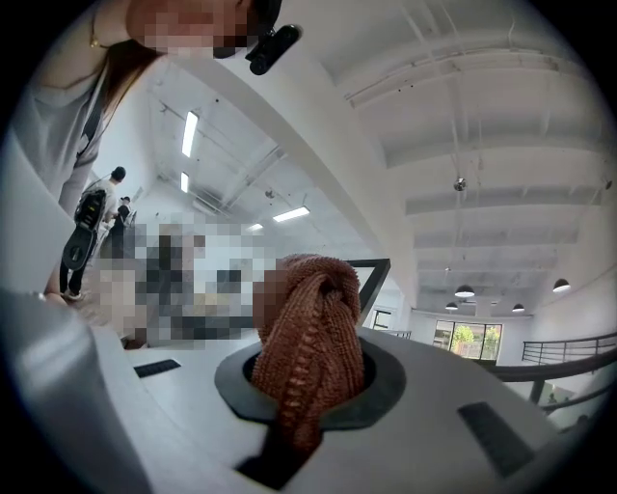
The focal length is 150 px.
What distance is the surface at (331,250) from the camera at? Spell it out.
Six hundred seventy-one centimetres.
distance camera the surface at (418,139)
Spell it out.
One hundred sixty-six centimetres.
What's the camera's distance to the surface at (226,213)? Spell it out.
Five hundred seventy-two centimetres.
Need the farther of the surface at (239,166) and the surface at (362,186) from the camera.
The surface at (239,166).
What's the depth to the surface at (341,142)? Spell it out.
One hundred twenty-eight centimetres.
